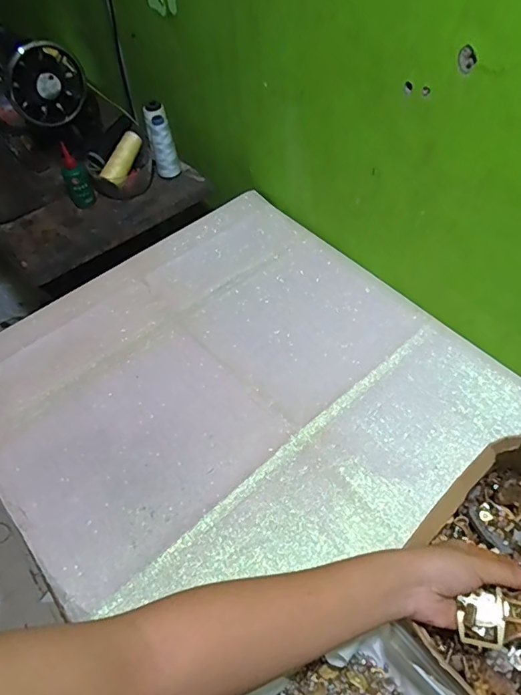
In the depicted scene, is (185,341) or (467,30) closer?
(467,30)

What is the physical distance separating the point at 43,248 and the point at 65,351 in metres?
0.254

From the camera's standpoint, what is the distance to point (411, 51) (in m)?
0.515

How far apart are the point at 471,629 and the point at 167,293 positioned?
59.6 centimetres

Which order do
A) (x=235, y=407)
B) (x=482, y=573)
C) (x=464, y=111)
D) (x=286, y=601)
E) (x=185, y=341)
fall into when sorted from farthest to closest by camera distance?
(x=185, y=341), (x=235, y=407), (x=464, y=111), (x=482, y=573), (x=286, y=601)

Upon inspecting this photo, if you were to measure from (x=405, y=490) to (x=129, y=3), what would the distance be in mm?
1004

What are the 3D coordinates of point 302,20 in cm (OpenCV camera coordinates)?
(5.5, -42.1, 61.5)

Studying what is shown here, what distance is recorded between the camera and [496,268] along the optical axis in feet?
1.942

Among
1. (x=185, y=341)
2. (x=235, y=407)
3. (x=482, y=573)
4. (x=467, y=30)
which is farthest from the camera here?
(x=185, y=341)

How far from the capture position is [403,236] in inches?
26.71

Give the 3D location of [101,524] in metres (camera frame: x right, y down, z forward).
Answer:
(-0.188, 0.208, 0.563)

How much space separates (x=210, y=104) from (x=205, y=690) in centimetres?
92.0

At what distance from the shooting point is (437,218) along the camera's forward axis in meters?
0.621

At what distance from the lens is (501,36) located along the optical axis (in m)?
0.434

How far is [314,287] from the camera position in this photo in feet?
2.486

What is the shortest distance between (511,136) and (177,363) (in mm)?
492

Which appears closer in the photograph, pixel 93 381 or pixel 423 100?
pixel 423 100

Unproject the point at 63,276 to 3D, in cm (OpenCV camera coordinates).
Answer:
(-35.0, -12.6, 85.1)

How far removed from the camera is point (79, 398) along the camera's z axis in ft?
2.181

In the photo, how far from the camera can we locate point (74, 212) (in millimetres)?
931

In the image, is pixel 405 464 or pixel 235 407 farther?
pixel 235 407

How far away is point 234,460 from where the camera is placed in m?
0.600

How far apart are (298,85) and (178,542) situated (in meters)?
0.631
